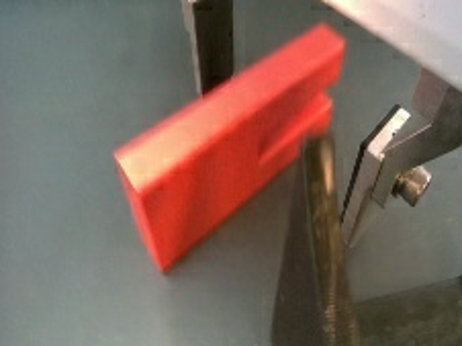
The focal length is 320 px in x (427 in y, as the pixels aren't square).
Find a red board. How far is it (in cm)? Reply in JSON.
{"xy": [187, 175], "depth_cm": 11.0}
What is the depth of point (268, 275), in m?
0.132
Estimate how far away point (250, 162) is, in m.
0.134
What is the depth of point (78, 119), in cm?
16.9
